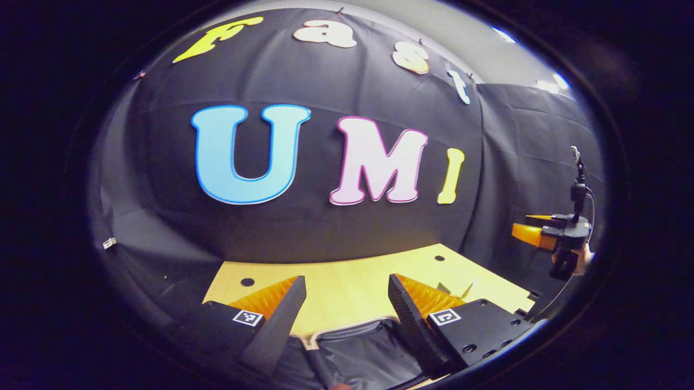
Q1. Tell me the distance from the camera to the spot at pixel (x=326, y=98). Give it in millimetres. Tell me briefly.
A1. Roughly 442 mm.

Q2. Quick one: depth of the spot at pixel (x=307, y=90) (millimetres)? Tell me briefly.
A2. 415 mm from the camera.

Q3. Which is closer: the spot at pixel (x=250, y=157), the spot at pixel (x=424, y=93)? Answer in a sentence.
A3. The closer one is the spot at pixel (x=250, y=157).

